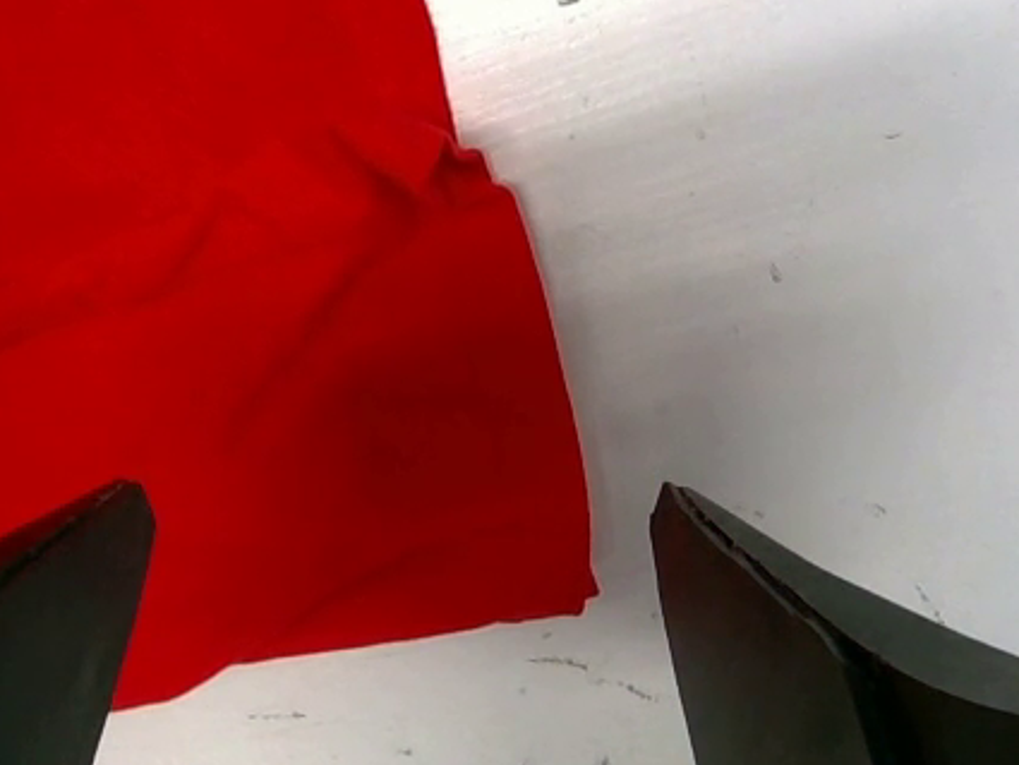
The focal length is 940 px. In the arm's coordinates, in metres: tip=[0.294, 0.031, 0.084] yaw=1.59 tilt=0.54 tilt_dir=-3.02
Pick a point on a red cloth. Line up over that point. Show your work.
Red cloth: at (73, 185)
Going straight down, the gripper lands at: (432, 366)
Error right in the image ≈ -0.079 m
Error up in the image ≈ 0.041 m
Image right, in the arm's axes = (cos(yaw), sin(yaw)) = (cos(1.59), sin(1.59)) = (-0.019, 1.000)
Image up, in the arm's axes = (-sin(yaw), cos(yaw)) = (-1.000, -0.019)
Move = error right × image right + error up × image up = -0.079 × (-0.019, 1.000) + 0.041 × (-1.000, -0.019) = (-0.039, -0.080) m
Target = tip + move = (0.294, 0.031) + (-0.039, -0.080) = (0.255, -0.049) m
Length of the move = √((-0.039)² + (-0.080)²) = 0.089 m
Lined up before the move (within 0.02 m)? 0.089 ≥ 0.02, so no
